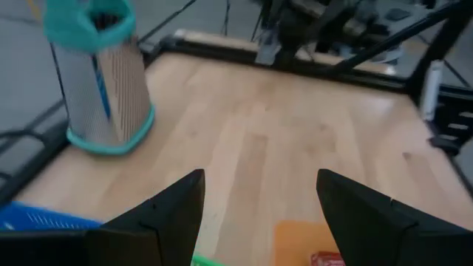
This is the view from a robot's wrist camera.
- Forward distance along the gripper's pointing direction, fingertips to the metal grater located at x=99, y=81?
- 23.1 centimetres.
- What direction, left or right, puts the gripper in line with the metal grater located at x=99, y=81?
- Left.
